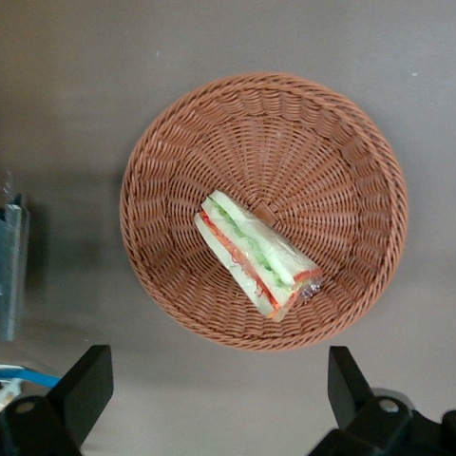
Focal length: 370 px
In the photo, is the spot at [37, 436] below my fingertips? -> Yes.
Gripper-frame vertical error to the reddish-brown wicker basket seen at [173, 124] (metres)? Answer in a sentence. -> The reddish-brown wicker basket is 0.124 metres up.
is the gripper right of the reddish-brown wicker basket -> Yes.
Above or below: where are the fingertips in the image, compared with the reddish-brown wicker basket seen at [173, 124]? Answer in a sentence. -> In the image, the fingertips are below the reddish-brown wicker basket seen at [173, 124].
